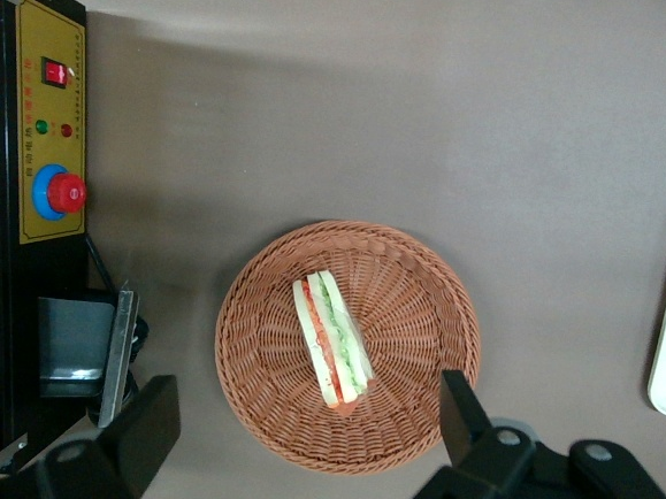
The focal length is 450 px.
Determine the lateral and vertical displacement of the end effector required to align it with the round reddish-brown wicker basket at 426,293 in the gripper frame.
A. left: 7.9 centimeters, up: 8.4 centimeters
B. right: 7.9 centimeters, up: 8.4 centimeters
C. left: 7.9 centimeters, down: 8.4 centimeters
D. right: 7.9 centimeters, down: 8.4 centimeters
D
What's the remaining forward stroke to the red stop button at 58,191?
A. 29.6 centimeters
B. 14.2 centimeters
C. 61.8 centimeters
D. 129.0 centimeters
A
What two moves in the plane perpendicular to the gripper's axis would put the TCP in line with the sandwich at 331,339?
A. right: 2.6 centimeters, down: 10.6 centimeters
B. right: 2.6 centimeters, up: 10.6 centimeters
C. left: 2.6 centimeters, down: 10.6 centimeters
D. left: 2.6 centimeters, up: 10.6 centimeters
C
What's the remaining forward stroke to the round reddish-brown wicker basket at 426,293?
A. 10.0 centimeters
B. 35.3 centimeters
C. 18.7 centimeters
B
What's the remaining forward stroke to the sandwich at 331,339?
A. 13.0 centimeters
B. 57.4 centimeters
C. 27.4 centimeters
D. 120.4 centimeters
C
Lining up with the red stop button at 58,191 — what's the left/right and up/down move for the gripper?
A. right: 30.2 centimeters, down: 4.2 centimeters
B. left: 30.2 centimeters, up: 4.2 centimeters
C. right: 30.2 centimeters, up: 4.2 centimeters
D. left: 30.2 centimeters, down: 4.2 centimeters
B
